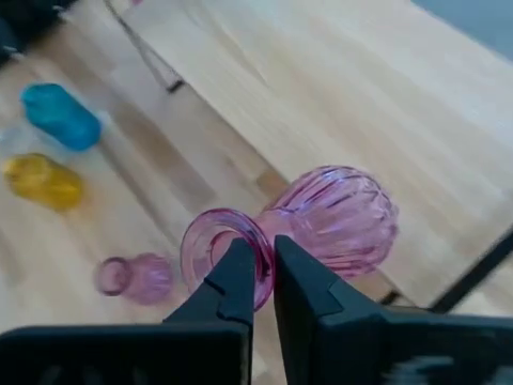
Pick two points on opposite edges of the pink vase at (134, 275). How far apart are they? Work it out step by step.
Actual size ≈ 4.7 cm
Opposite edges: (134, 258), (134, 301)
Size in the image = 301 - 258 = 43 px
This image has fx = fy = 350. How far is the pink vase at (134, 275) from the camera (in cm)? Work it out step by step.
Depth = focal length × actual size / size in the image = 350 × 4.7 / 43 = 38.3 cm
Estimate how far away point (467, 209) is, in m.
0.254
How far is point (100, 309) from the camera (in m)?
0.445
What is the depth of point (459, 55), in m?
0.287
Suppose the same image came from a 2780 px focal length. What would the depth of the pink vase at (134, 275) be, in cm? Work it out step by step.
Depth = focal length × actual size / size in the image = 2780 × 4.7 / 43 = 303.9 cm
